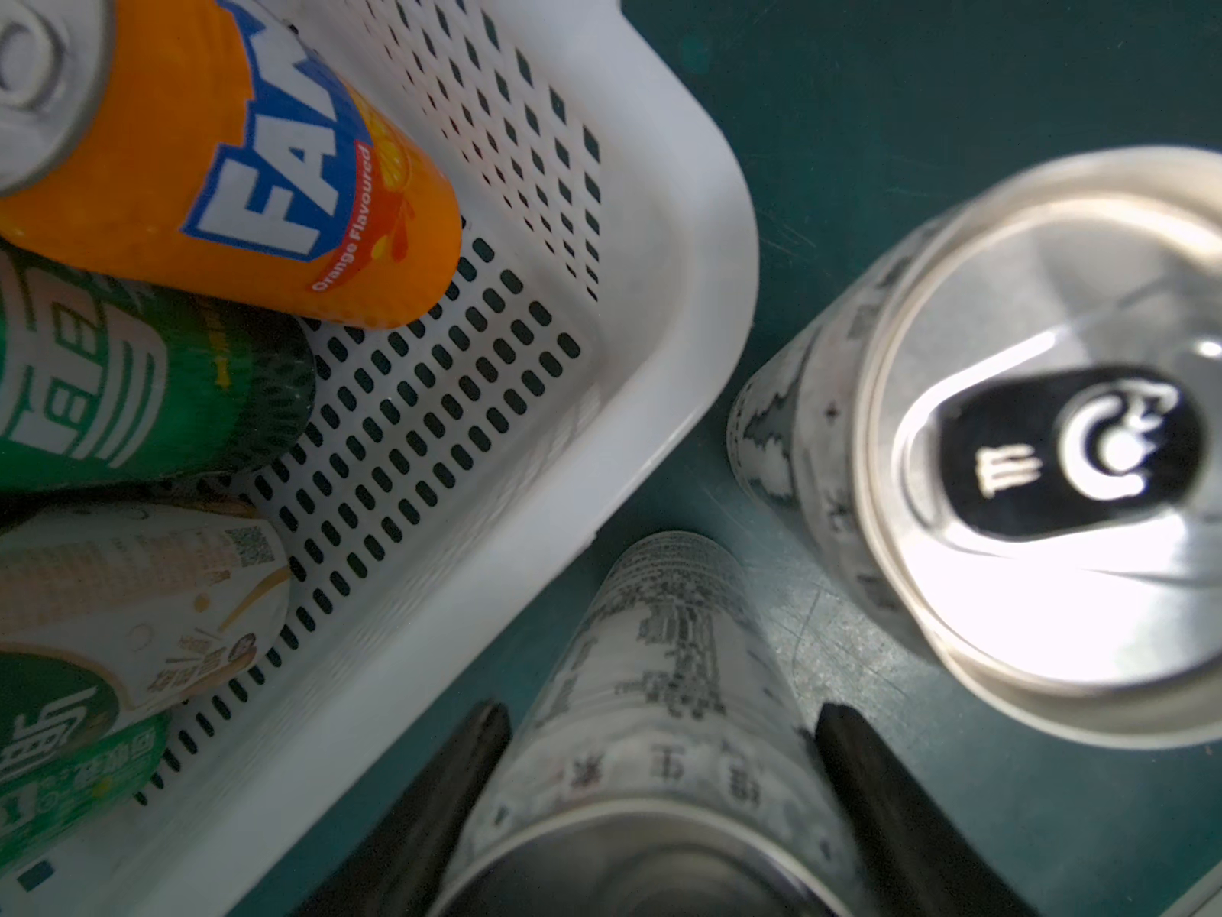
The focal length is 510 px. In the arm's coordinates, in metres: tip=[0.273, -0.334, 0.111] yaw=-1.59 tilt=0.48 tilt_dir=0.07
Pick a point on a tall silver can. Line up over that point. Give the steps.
Tall silver can: at (654, 804)
Where the gripper would land: (677, 588)
Gap right in the picture ~ 0.001 m
Gap up in the picture ~ 0.015 m (as if seen from straight overhead; perspective puts the point's pixel below the landing spot)
Picture right, in the arm's axes = (cos(yaw), sin(yaw)) = (cos(-1.59), sin(-1.59)) = (-0.019, -1.000)
Picture up, in the arm's axes = (-sin(yaw), cos(yaw)) = (1.000, -0.019)
Move = gap right * picture right + gap up * picture up = 0.001 * (-0.019, -1.000) + 0.015 * (1.000, -0.019) = (0.015, -0.001) m
New position = tip + move = (0.273, -0.334) + (0.015, -0.001) = (0.288, -0.335) m
Distance to move = sqrt(0.015**2 + (-0.001)**2) = 0.015 m
Lined up to begin with (within 0.02 m)? 0.015 < 0.02, so yes
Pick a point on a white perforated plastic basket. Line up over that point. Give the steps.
White perforated plastic basket: at (496, 418)
Where the gripper would land: (677, 588)
Gap right in the picture ~ -0.069 m
Gap up in the picture ~ 0.061 m
Picture right, in the arm's axes = (cos(yaw), sin(yaw)) = (cos(-1.59), sin(-1.59)) = (-0.019, -1.000)
Picture up, in the arm's axes = (-sin(yaw), cos(yaw)) = (1.000, -0.019)
Move = gap right * picture right + gap up * picture up = -0.069 * (-0.019, -1.000) + 0.061 * (1.000, -0.019) = (0.062, 0.068) m
New position = tip + move = (0.273, -0.334) + (0.062, 0.068) = (0.335, -0.266) m
Distance to move = sqrt(0.062**2 + 0.068**2) = 0.092 m
Lined up to begin with (within 0.02 m)? 0.092 >= 0.02, so no
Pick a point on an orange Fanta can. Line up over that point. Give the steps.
Orange Fanta can: at (160, 144)
Where the gripper would land: (677, 588)
Gap right in the picture ~ -0.087 m
Gap up in the picture ~ 0.099 m
Picture right, in the arm's axes = (cos(yaw), sin(yaw)) = (cos(-1.59), sin(-1.59)) = (-0.019, -1.000)
Picture up, in the arm's axes = (-sin(yaw), cos(yaw)) = (1.000, -0.019)
Move = gap right * picture right + gap up * picture up = -0.087 * (-0.019, -1.000) + 0.099 * (1.000, -0.019) = (0.101, 0.085) m
New position = tip + move = (0.273, -0.334) + (0.101, 0.085) = (0.374, -0.249) m
Distance to move = sqrt(0.101**2 + 0.085**2) = 0.132 m
Lined up to begin with (within 0.02 m)? 0.132 >= 0.02, so no
